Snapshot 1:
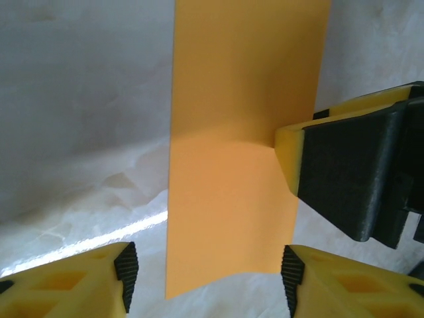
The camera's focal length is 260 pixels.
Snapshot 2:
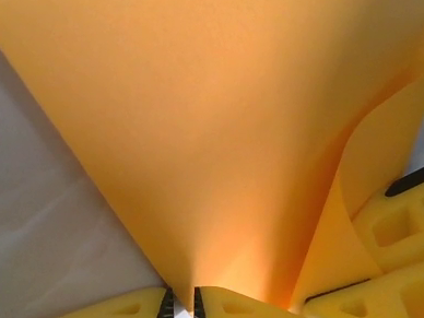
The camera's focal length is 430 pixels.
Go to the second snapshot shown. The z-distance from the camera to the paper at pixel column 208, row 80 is 8.0 cm.
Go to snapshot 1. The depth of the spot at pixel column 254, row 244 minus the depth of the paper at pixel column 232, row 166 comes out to 2.8 cm.
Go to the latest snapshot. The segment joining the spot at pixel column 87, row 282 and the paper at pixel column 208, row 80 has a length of 4.4 cm.
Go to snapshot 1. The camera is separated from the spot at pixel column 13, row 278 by 6.5 cm.
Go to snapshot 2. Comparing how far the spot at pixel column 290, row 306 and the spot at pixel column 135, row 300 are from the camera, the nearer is the spot at pixel column 135, row 300.
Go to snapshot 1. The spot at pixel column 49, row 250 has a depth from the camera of 11.1 cm.
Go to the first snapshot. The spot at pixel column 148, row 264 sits 14.1 cm from the camera.
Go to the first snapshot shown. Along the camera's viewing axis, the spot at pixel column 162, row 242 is 14.2 cm out.
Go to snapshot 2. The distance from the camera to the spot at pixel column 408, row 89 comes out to 12.1 cm.
